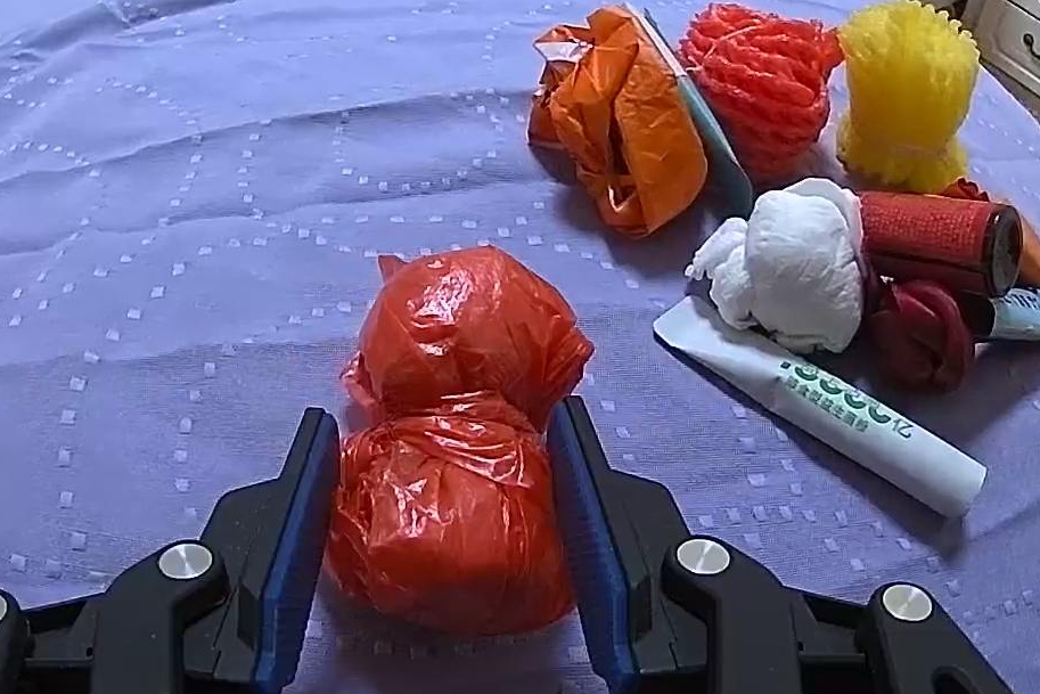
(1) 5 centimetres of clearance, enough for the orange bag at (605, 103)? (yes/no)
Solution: Yes.
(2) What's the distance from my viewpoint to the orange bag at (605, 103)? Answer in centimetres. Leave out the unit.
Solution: 18.6
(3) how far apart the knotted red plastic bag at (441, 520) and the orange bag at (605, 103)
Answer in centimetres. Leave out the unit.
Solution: 12.8
